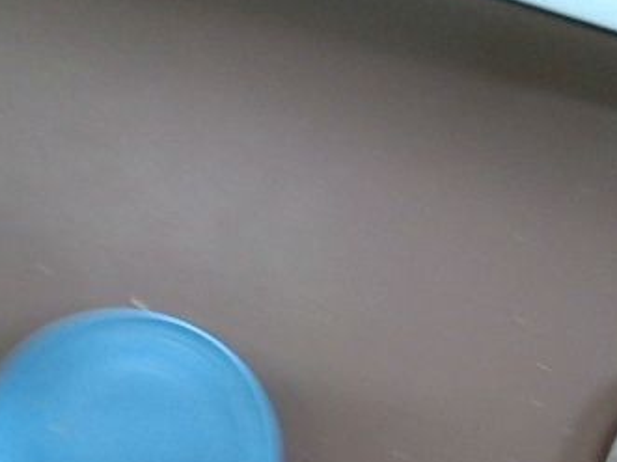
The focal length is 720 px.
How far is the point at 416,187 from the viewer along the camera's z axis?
522 millimetres

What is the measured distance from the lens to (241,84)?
19.95 inches

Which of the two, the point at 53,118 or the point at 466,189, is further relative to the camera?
the point at 466,189

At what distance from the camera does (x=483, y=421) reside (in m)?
0.519

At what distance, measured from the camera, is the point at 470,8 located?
53.7 centimetres

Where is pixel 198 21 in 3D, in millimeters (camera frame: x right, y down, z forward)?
(-75, -140, 505)

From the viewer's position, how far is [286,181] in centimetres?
50.7

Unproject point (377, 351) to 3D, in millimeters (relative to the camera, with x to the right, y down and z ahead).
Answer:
(49, 86, 510)

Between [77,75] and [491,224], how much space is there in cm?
30.4

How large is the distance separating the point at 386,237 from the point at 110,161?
0.645 feet

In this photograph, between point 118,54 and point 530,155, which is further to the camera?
point 530,155

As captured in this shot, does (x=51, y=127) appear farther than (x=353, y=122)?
No

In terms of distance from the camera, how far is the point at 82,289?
481mm

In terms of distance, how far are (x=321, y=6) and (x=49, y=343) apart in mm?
294

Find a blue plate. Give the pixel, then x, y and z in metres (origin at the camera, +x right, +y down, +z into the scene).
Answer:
(123, 457), at (-0.125, 0.153, 0.470)

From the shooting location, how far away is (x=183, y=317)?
0.490m

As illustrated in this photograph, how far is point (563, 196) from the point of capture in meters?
0.538

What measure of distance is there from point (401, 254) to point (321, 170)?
0.082 metres
